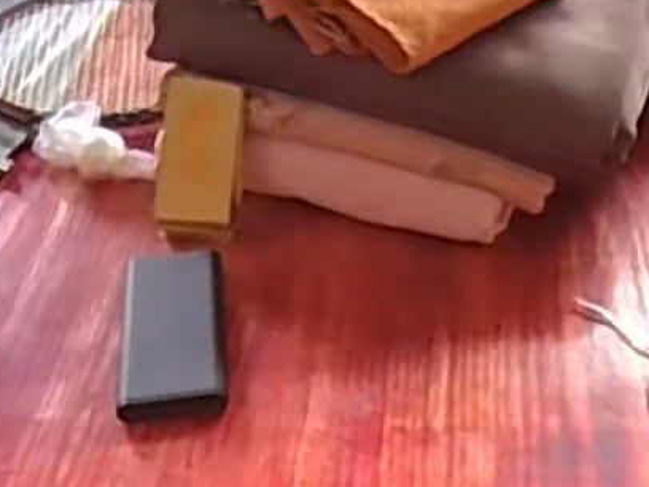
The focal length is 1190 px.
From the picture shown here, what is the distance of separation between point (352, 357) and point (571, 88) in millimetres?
222

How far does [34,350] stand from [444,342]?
0.257 m

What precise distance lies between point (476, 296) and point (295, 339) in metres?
0.123

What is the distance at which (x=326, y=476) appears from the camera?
2.114ft

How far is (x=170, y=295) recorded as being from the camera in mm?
770

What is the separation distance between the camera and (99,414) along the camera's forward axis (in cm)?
69.2

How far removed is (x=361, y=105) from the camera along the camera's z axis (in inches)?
31.53

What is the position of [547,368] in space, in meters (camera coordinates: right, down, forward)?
(0.132, 0.074, 0.704)

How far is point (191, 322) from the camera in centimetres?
74.4

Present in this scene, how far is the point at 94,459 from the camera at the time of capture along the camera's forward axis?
0.664 metres

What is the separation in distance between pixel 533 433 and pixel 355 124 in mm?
258

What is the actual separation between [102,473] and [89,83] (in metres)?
0.465

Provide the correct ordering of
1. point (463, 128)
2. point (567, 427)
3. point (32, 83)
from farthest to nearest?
1. point (32, 83)
2. point (463, 128)
3. point (567, 427)

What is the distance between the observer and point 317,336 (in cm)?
74.2

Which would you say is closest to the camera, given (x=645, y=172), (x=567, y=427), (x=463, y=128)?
(x=567, y=427)

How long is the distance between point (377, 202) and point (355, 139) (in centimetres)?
4.7

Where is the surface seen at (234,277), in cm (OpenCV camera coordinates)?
(-6.0, 2.3, 79.3)

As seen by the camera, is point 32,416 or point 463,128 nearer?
point 32,416

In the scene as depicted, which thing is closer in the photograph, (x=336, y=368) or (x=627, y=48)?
(x=336, y=368)

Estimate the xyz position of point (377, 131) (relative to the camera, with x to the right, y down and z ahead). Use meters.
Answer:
(0.036, -0.076, 0.805)

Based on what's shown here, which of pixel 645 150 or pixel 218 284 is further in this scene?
pixel 645 150

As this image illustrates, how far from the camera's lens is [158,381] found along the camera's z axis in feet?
2.280

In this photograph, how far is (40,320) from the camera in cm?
77.2
